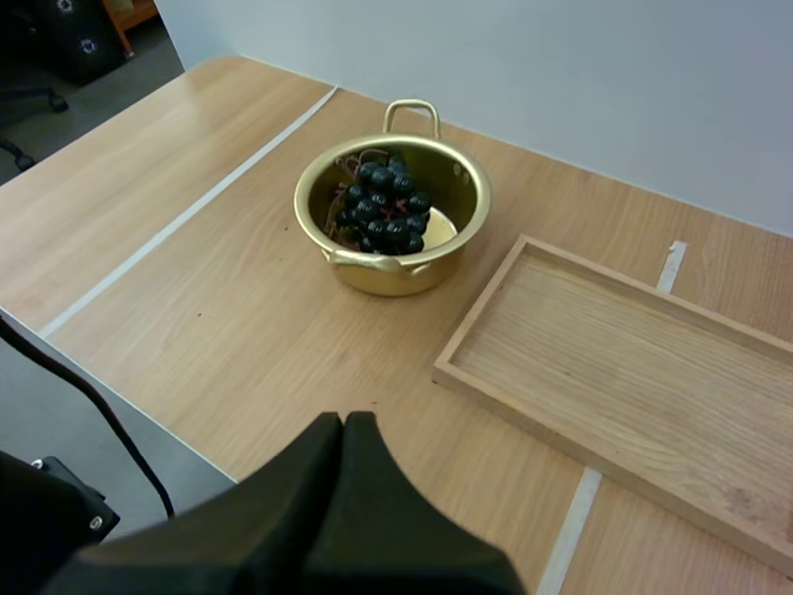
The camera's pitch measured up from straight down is 37°.
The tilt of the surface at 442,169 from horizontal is 78°.
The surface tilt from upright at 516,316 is 90°.
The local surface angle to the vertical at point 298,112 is 90°.
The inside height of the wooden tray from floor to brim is 1.5 centimeters.
